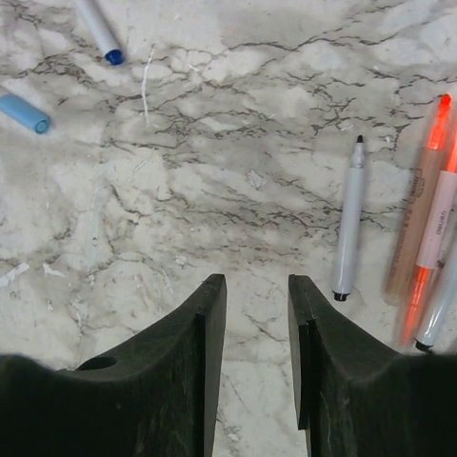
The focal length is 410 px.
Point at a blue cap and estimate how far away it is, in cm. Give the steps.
Pixel: (9, 104)
Edges: (0, 97), (48, 128)
Size in pixels = √((48 − 0)² + (128 − 97)²) = 57 px
True size ≈ 3.4 cm
Distance = focal length × true size / size in pixels = 410 × 3.4 / 57 = 24.5 cm
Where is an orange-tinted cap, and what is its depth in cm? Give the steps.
Pixel: (435, 145)
Edges: (434, 148), (448, 95)
Size in pixels = √((448 − 434)² + (148 − 95)²) = 55 px
True size ≈ 2.5 cm
Distance = focal length × true size / size in pixels = 410 × 2.5 / 55 = 18.6 cm
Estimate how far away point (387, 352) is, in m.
0.082
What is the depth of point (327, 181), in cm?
21.9
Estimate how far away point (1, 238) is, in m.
0.281
